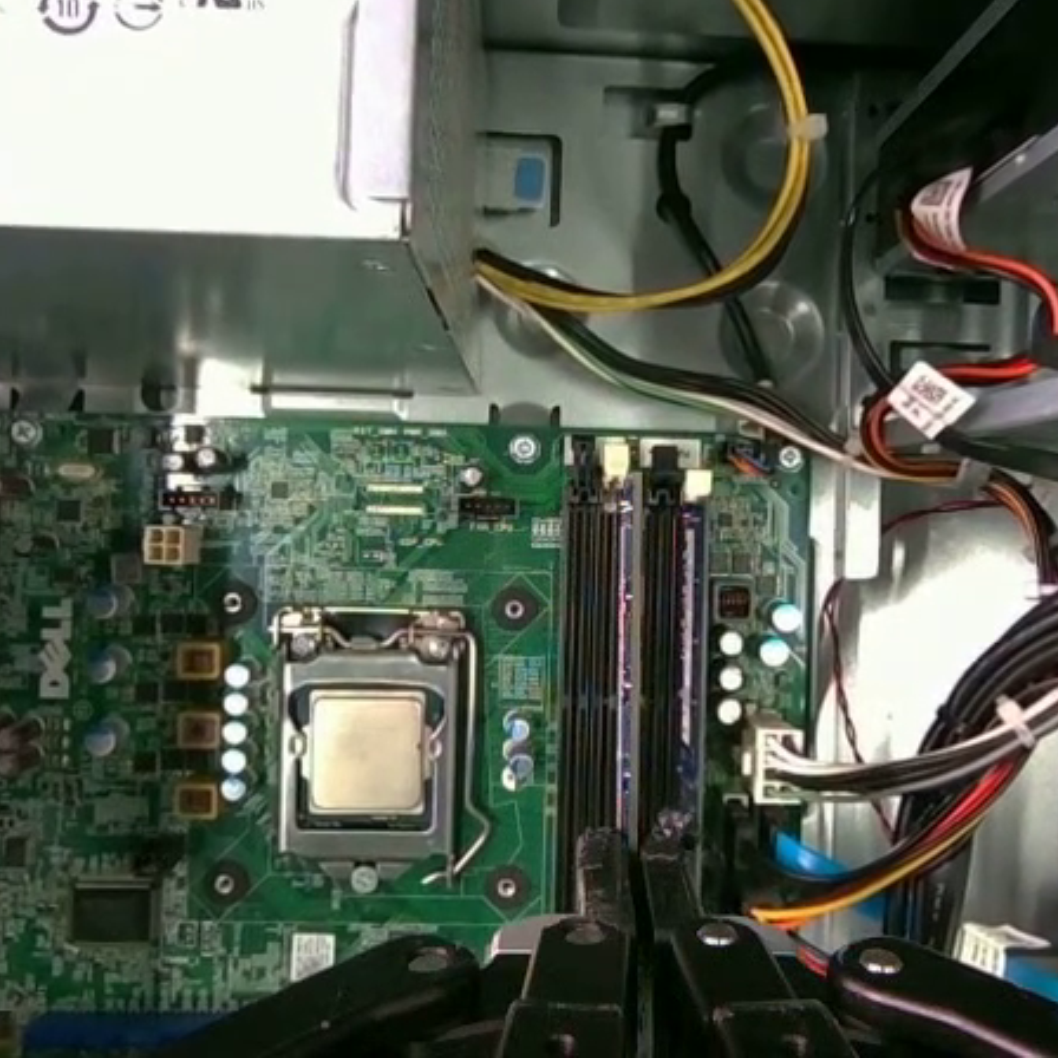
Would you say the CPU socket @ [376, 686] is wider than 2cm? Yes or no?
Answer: Yes.
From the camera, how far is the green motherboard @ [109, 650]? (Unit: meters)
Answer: 0.247m or so.
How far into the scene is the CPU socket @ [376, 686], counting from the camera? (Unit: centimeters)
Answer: Depth: 24.7cm.
